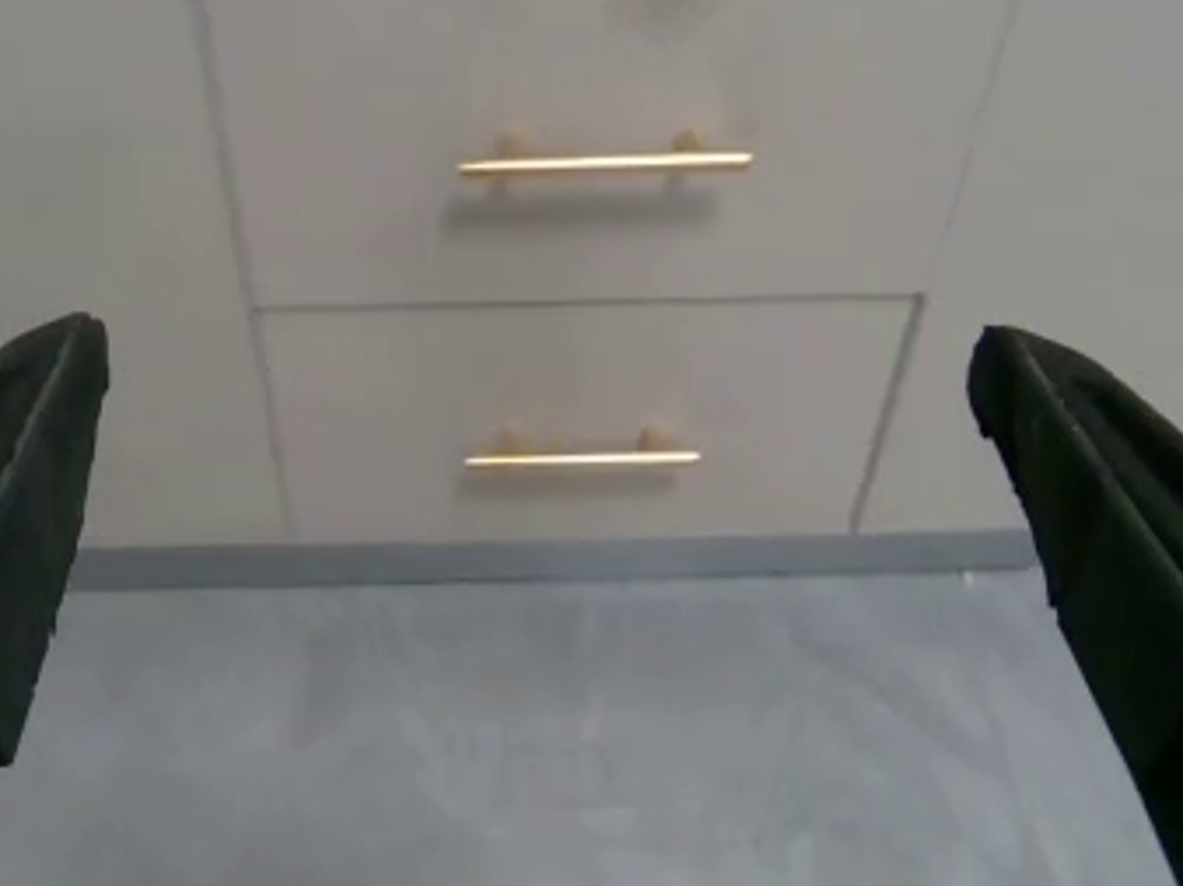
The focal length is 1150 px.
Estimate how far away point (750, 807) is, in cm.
75.2
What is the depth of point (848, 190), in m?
0.583
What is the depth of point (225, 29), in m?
0.523
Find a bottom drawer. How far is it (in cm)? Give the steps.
Location: (705, 404)
Opposite edges: (279, 426), (878, 417)
Apparent size = √((878 − 279)² + (426 − 417)²) = 599 px
Real size ≈ 36.8 cm
Distance = focal length × real size / apparent size = 1150 × 36.8 / 599 = 70.7 cm
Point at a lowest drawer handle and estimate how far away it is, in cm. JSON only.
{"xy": [691, 159], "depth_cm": 56.3}
